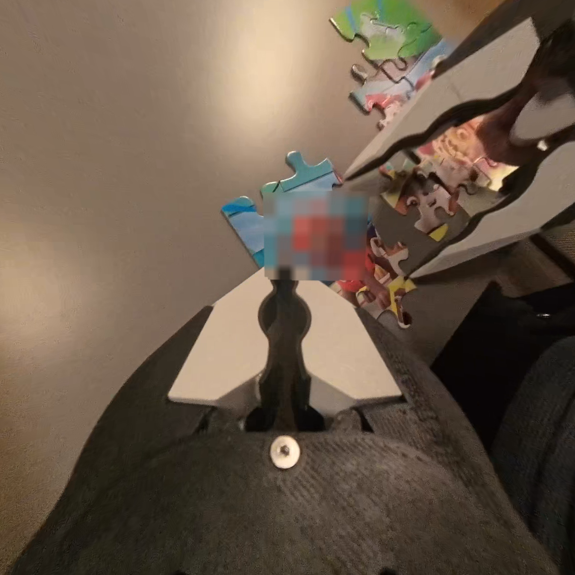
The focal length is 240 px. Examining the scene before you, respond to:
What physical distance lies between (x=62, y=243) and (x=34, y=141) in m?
0.061

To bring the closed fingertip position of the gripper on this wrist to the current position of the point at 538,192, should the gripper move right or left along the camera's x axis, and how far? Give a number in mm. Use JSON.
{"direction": "right", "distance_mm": 127}

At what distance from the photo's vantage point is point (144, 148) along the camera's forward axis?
0.485 ft

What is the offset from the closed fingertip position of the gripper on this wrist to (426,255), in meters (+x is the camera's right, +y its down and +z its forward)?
(0.106, -0.009, 0.032)

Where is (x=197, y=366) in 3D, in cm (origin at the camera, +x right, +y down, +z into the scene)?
(-2.7, 2.4, 7.2)

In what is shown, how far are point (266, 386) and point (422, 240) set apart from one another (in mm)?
172

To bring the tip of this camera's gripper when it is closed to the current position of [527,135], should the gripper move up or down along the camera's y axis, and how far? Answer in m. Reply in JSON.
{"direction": "up", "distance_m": 0.071}

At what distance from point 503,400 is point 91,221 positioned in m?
0.364

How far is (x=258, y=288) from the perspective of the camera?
10.7cm

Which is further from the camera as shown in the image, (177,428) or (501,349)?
(501,349)

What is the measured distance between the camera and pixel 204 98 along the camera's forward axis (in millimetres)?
163

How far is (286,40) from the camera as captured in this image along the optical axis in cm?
18.9

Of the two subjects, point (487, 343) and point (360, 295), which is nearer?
point (360, 295)

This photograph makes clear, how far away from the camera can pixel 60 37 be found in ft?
0.484

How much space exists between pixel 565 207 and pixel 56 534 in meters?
0.213

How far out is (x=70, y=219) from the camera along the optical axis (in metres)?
0.132

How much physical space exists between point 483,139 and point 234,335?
22.8 cm

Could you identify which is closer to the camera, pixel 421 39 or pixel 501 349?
pixel 421 39

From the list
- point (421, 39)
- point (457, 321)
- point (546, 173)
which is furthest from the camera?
point (421, 39)

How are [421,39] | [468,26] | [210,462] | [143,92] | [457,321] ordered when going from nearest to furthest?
[210,462] → [143,92] → [457,321] → [421,39] → [468,26]

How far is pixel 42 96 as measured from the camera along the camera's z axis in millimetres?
139

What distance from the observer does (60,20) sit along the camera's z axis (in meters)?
0.149

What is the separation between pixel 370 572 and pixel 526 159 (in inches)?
9.37

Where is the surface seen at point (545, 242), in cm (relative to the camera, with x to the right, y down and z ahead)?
(34.5, -6.1, 32.3)

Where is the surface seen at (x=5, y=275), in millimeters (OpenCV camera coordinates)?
(-141, -6, 120)

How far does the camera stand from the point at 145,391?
65 mm

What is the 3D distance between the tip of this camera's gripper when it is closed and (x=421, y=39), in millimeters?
262
